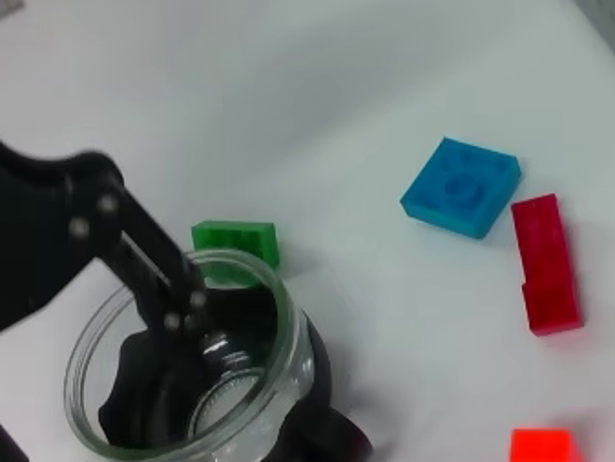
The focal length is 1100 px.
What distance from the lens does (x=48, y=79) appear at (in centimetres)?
54.7

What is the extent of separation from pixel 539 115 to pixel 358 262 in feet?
0.284

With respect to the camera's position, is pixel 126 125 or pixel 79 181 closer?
pixel 79 181

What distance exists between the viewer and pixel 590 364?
0.335 metres

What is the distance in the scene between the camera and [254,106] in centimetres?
47.3

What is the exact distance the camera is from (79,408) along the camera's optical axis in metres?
0.348

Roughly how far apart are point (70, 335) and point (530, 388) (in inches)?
7.31

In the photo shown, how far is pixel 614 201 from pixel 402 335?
0.277 ft

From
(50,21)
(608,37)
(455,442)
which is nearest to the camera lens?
(455,442)

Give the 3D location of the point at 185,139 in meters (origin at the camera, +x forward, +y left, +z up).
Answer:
(0.479, 0.052, 0.039)

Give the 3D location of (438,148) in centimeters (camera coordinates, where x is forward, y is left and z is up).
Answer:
(40.2, -4.8, 3.0)

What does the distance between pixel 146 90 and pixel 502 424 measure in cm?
25.1

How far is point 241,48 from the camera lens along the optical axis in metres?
0.501

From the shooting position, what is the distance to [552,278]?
1.146 feet

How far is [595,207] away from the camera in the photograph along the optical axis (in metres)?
0.369

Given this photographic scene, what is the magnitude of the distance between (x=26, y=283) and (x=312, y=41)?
22.3 centimetres

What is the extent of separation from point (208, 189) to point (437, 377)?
0.467ft

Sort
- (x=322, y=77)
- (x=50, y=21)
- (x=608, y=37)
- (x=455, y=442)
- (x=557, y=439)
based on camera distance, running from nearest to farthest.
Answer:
(x=557, y=439) → (x=455, y=442) → (x=608, y=37) → (x=322, y=77) → (x=50, y=21)

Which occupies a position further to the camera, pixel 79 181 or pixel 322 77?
pixel 322 77

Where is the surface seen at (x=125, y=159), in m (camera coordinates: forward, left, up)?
(0.487, 0.079, 0.031)

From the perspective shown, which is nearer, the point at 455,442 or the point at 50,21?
the point at 455,442

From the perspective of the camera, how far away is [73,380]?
1.159 feet

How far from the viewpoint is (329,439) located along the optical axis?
32.3cm
